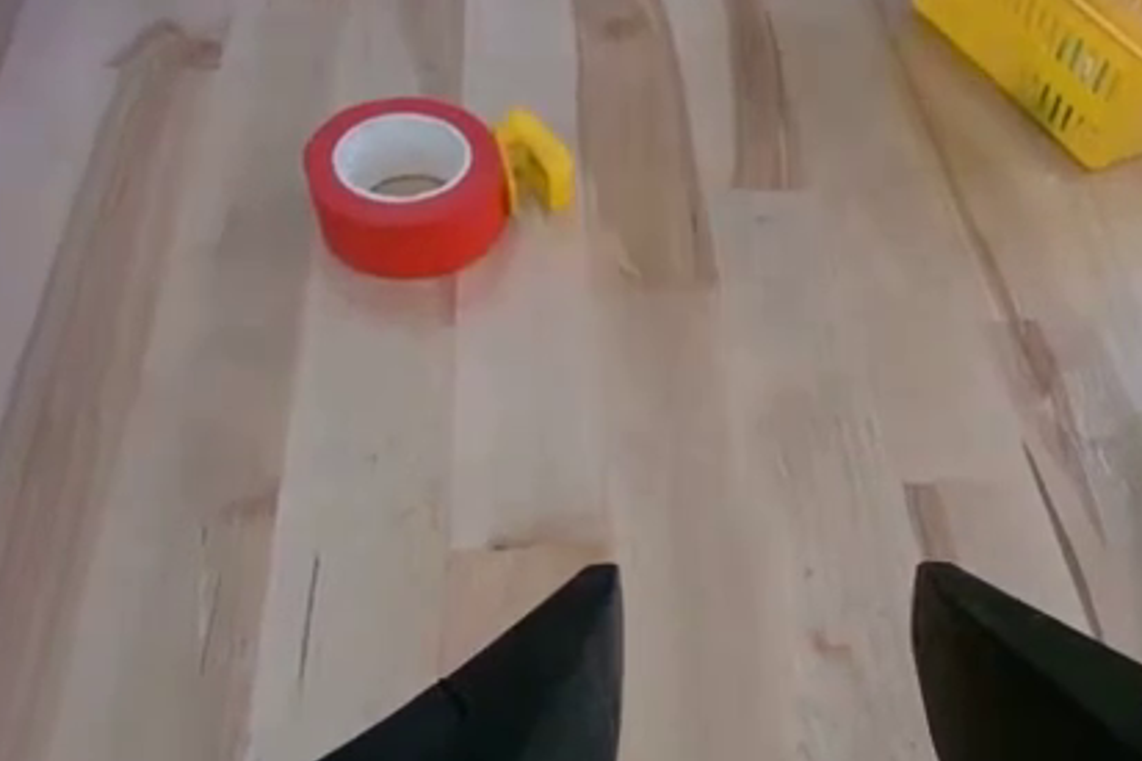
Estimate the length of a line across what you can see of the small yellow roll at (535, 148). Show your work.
Real size ~ 3.0 cm
Opposite edges: (535, 114), (535, 203)
Size in pixels = 203 - 114 = 89 px
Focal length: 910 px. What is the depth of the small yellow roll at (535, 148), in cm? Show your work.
Distance from the camera = focal length * real size / size in pixels = 910 * 3.0 / 89 = 30.7 cm
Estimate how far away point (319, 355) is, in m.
0.271
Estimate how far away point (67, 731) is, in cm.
20.7
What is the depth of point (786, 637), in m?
0.240
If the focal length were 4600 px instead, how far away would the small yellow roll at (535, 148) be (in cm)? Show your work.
Distance from the camera = focal length * real size / size in pixels = 4600 * 3.0 / 89 = 155.1 cm
